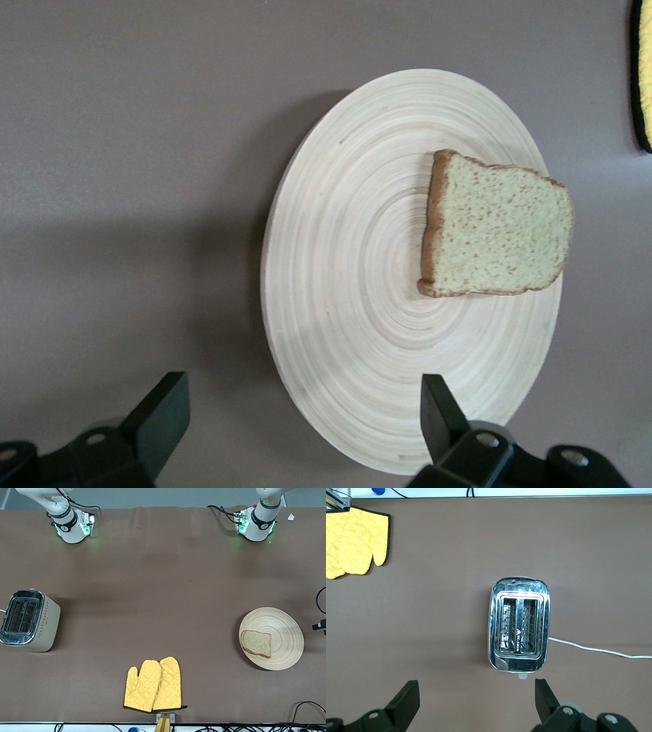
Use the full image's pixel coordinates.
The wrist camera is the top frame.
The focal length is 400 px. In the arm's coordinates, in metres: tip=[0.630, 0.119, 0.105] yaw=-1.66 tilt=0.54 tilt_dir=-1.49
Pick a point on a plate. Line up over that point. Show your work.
Plate: at (358, 337)
Going straight down, the gripper lands at: (229, 345)
Error right in the picture ≈ 0.091 m
Error up in the picture ≈ -0.004 m
Picture right, in the arm's axes = (cos(yaw), sin(yaw)) = (cos(-1.66), sin(-1.66)) = (-0.089, -0.996)
Picture up, in the arm's axes = (-sin(yaw), cos(yaw)) = (0.996, -0.089)
Move = error right · picture right + error up · picture up = 0.091 · (-0.089, -0.996) + (-0.004) · (0.996, -0.089) = (-0.012, -0.090) m
Goal = tip + move = (0.630, 0.119) + (-0.012, -0.090) = (0.618, 0.029) m
Length of the move = √((-0.012)² + (-0.090)²) = 0.091 m
Lined up to begin with (within 0.02 m)? 0.091 ≥ 0.02, so no
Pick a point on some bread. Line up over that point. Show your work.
Bread: at (496, 225)
Going straight down, the gripper lands at: (229, 345)
Error right in the picture ≈ 0.215 m
Error up in the picture ≈ 0.078 m
Picture right, in the arm's axes = (cos(yaw), sin(yaw)) = (cos(-1.66), sin(-1.66)) = (-0.089, -0.996)
Picture up, in the arm's axes = (-sin(yaw), cos(yaw)) = (0.996, -0.089)
Move = error right · picture right + error up · picture up = 0.215 · (-0.089, -0.996) + 0.078 · (0.996, -0.089) = (0.059, -0.221) m
Goal = tip + move = (0.630, 0.119) + (0.059, -0.221) = (0.689, -0.102) m
Length of the move = √(0.059² + (-0.221)²) = 0.229 m
Lined up to begin with (within 0.02 m)? 0.229 ≥ 0.02, so no
